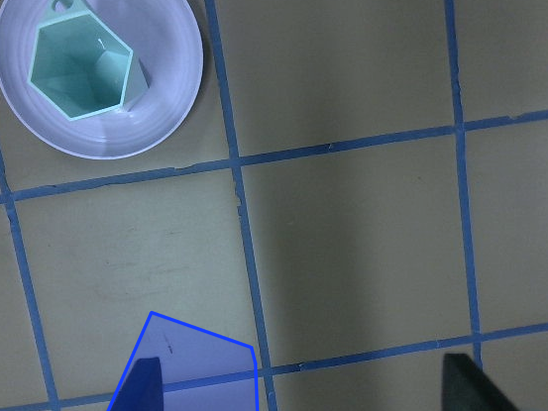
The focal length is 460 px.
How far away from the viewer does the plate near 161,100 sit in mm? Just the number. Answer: 471
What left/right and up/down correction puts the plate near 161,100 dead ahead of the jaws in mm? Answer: left 119 and up 124
